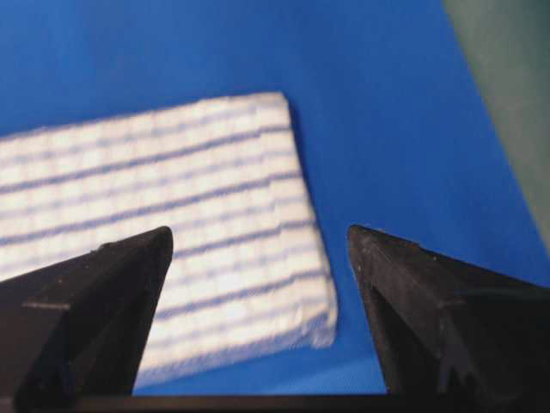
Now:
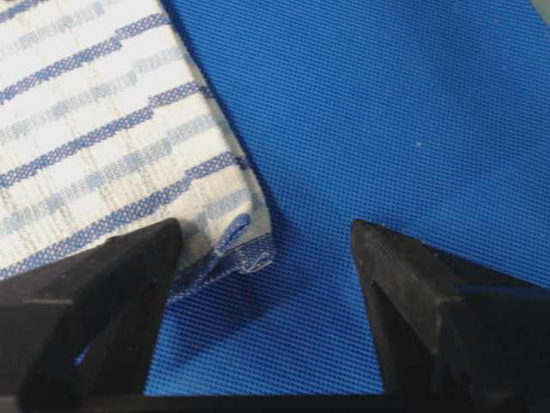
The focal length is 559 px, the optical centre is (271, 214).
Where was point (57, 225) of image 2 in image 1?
[209, 288]
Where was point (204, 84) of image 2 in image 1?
[314, 221]
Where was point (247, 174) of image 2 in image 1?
[329, 284]
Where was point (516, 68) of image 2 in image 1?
[512, 256]
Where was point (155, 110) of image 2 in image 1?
[281, 231]
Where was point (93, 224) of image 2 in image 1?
[229, 292]
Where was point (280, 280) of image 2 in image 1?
[334, 356]
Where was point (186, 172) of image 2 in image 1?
[293, 274]
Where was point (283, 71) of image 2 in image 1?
[364, 223]
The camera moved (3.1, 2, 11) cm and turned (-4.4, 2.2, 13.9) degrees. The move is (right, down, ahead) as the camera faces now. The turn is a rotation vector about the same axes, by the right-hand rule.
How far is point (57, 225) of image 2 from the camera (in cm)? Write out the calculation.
In image 1: (209, 288)
Lens distortion: small
With the camera's turn undone = (209, 288) rotated by (4.4, -2.2, -13.9) degrees = (202, 261)
Shift in x = 202 - 57 = 145 px
Pixels from centre = 202 - 271 = -69 px
Depth = (focal length · move right - pixels from centre · move ahead) / shift = (559 · 3.1 - (-69) · 11) / 145 = (1732.9 - (-759)) / 145 = 2491.9 / 145 = 17.2 cm
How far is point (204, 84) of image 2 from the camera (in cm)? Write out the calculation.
In image 1: (314, 221)
Lens distortion: small
With the camera's turn undone = (314, 221) rotated by (4.4, -2.2, -13.9) degrees = (288, 171)
Shift in y = 171 - 84 = 87 px
Pixels from centre = 171 - 214 = -43 px
Depth = (focal length · move down - pixels from centre · move ahead) / shift = (559 · 2 - (-43) · 11) / 87 = (1118 - (-473)) / 87 = 1591 / 87 = 18.3 cm
